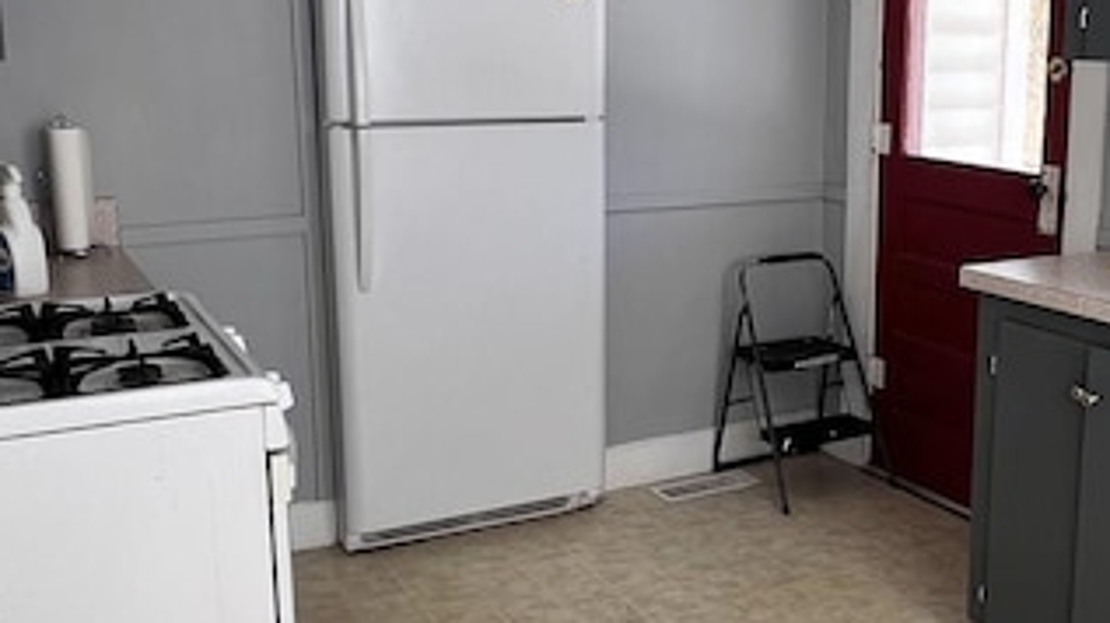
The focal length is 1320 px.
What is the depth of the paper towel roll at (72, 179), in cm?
320.9
